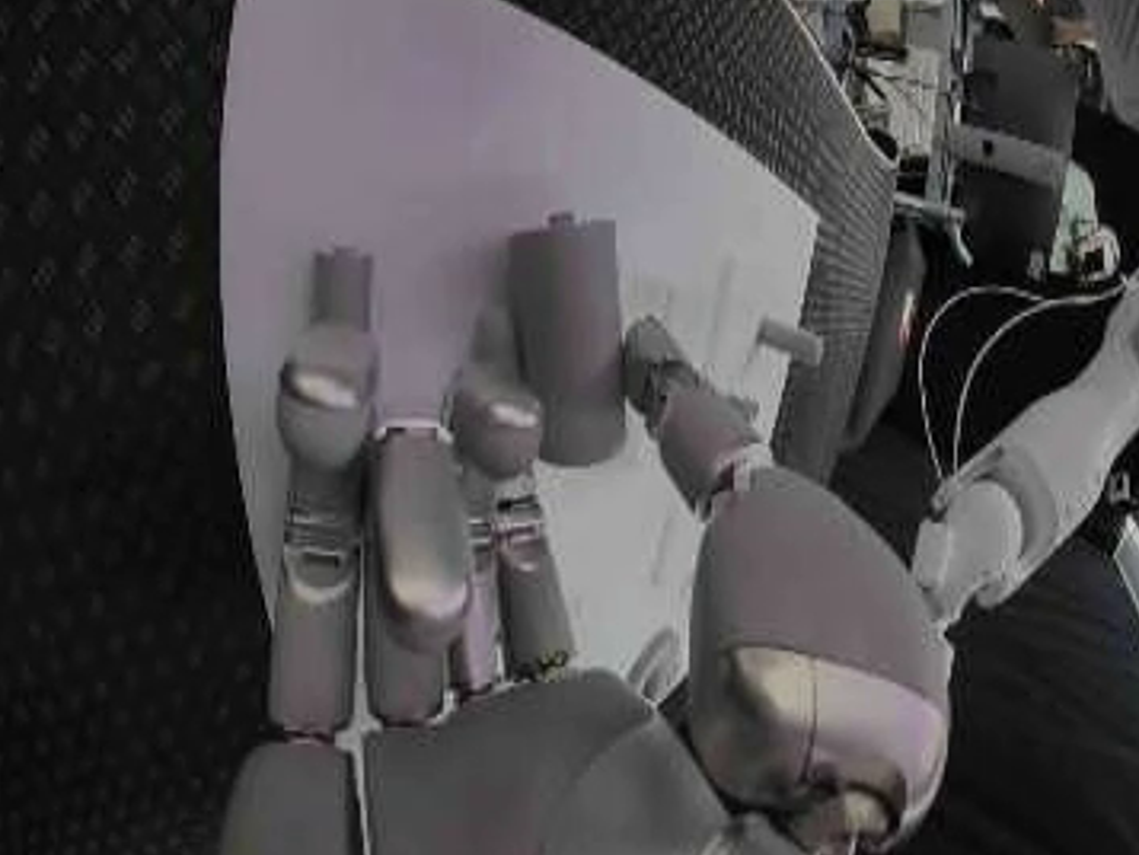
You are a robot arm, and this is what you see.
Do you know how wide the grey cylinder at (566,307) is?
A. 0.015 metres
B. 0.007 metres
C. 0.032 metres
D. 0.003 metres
C

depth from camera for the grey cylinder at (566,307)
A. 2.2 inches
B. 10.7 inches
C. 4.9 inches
C

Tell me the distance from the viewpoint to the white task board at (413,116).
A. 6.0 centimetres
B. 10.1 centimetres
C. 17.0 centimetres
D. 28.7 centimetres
B

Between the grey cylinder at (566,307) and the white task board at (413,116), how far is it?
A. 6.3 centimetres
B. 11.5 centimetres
A

